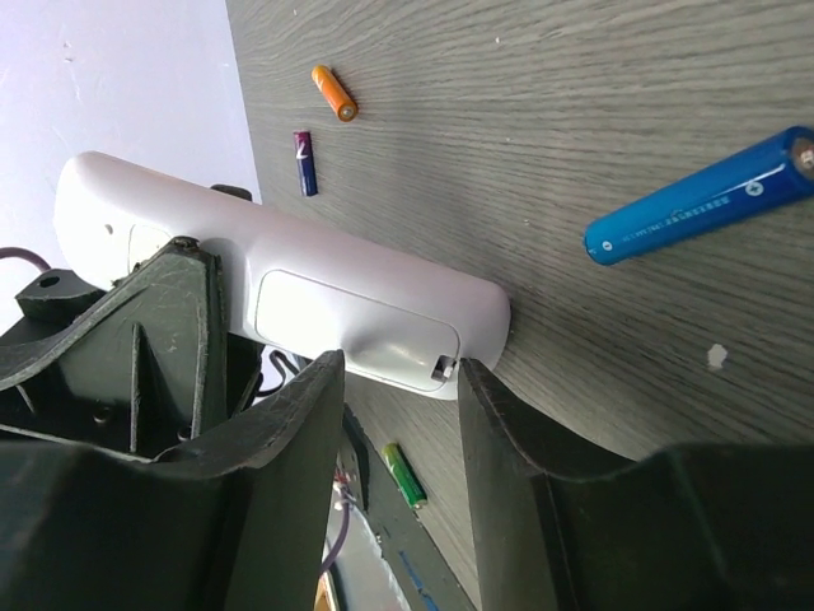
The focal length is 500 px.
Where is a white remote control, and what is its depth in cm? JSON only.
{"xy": [312, 289], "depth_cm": 14.0}
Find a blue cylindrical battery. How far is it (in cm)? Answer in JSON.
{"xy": [770, 175], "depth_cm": 6.9}
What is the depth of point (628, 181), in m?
0.103
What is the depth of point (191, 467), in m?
0.066
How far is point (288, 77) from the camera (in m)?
0.347
